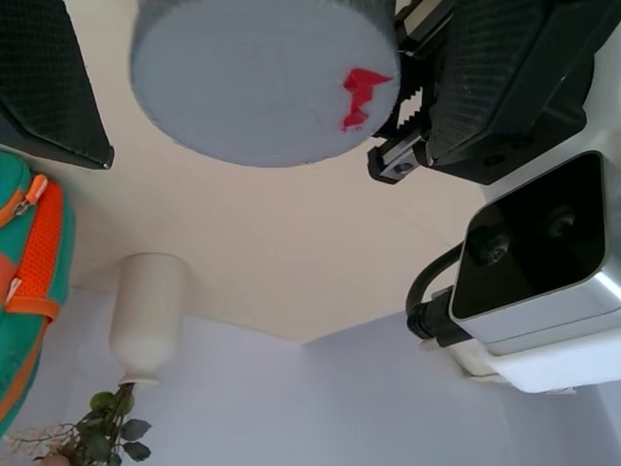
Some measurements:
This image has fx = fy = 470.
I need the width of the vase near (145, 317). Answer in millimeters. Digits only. 73
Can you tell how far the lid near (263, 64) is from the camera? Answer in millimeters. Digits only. 76
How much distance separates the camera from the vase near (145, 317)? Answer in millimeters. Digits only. 496
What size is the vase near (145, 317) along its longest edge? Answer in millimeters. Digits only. 138
